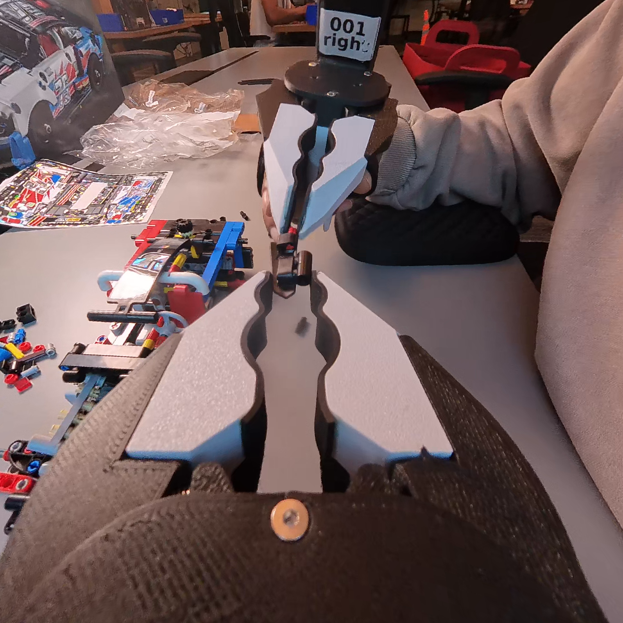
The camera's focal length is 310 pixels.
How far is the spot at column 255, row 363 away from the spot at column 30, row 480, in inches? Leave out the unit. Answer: 6.0
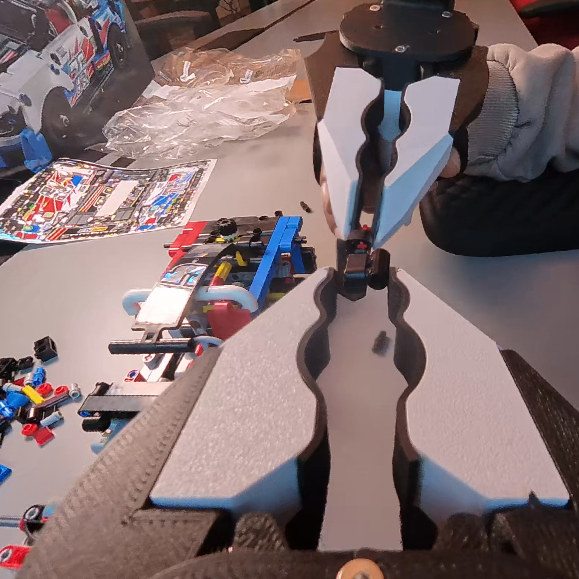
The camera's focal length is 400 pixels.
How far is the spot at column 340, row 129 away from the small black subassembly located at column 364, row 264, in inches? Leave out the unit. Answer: 3.1
